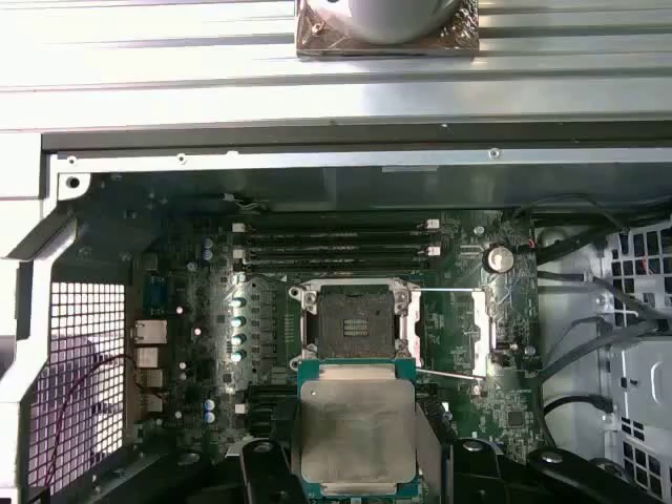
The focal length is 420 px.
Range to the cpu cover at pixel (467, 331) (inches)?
12.7 inches.
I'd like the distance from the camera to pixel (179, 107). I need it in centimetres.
36.6 centimetres.
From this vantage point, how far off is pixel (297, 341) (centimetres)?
32.4 centimetres.
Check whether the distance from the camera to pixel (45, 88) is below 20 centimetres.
No.
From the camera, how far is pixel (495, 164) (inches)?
7.2 inches.
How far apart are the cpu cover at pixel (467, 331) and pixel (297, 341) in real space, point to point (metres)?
0.132 metres.
